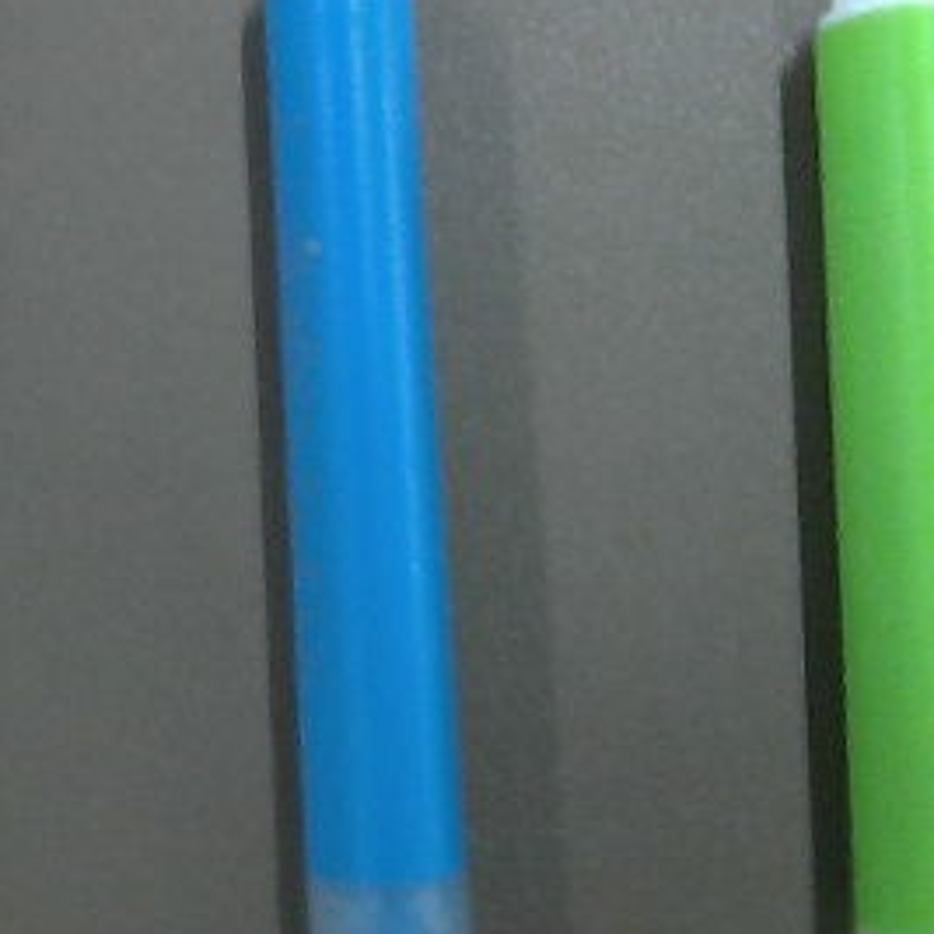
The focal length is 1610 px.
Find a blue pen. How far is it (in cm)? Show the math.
Position in the image: (379, 729)
Edges: (291, 499), (438, 491)
Apparent size = sqrt((438 - 291)^2 + (499 - 491)^2) = 147 px
Physical size: about 1.4 cm
Distance = focal length * physical size / apparent size = 1610 * 1.4 / 147 = 15.3 cm
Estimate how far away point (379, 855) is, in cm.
14.8
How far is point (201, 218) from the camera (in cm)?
17.6
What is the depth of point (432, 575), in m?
0.156
